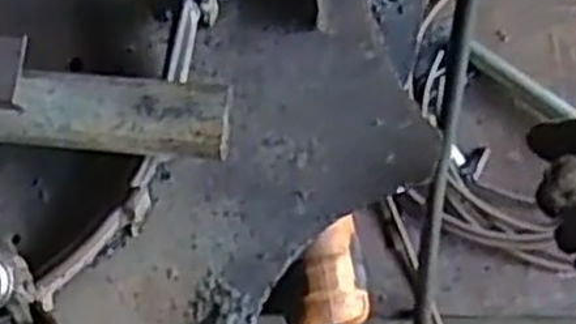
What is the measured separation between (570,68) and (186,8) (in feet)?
1.461

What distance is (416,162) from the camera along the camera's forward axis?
1.441ft

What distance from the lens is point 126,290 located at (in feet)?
1.390

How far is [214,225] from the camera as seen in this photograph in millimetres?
433

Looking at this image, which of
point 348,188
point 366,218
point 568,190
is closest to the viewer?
point 568,190

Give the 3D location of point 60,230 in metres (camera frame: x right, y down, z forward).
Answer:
(-0.101, 0.031, 0.433)

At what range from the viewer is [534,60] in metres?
0.800

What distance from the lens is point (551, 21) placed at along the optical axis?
31.61 inches

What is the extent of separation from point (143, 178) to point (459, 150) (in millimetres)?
397

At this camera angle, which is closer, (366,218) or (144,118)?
(144,118)

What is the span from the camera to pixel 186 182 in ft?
1.441

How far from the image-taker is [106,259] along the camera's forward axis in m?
0.428

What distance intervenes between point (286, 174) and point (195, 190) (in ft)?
0.136

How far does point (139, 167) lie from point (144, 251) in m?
0.037

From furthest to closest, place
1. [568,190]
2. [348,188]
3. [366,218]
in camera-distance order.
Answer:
[366,218] > [348,188] > [568,190]

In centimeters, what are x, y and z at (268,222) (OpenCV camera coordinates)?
(-0.9, 2.7, 43.3)

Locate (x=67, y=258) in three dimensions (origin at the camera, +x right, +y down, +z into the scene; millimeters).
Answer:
(-96, 42, 423)

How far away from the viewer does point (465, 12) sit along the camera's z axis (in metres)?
0.577

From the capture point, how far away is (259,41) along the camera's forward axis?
18.17 inches

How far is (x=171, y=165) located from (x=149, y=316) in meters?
0.069

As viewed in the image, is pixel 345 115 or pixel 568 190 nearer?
pixel 568 190

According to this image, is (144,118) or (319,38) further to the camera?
(319,38)

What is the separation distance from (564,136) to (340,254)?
0.290 m
